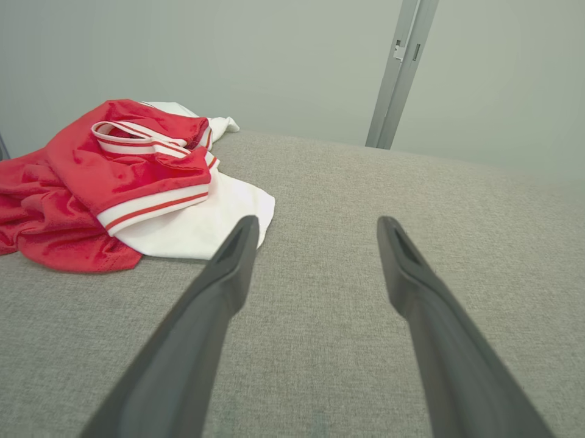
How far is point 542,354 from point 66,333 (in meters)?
0.316

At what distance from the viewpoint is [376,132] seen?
764 millimetres

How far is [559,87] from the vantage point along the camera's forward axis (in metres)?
0.667

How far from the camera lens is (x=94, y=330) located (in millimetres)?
187

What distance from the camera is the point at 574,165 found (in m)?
0.792

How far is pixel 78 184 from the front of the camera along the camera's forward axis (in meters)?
0.222

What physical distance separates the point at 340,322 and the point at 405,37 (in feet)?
2.200

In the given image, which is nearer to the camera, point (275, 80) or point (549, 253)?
point (549, 253)

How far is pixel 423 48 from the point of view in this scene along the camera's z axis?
0.641 metres

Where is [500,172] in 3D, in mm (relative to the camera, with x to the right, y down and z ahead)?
(332, -74, 451)

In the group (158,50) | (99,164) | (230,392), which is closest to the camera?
(230,392)

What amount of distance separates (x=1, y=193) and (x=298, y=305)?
0.800 feet

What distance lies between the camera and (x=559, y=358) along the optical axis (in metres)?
0.198

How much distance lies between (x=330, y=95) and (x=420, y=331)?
0.720 m

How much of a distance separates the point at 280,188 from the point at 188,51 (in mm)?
535

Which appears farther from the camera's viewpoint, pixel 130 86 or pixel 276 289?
pixel 130 86

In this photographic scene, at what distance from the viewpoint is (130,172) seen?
0.252 metres

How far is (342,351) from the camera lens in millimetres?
191

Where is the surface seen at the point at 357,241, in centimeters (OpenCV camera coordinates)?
(5.9, 2.0, 26.6)

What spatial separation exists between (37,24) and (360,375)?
91.7cm

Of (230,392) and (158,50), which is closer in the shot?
(230,392)

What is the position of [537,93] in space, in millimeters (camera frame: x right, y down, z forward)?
(608, -312, 679)

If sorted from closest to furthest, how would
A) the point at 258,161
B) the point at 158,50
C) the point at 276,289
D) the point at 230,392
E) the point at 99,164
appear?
1. the point at 230,392
2. the point at 276,289
3. the point at 99,164
4. the point at 258,161
5. the point at 158,50
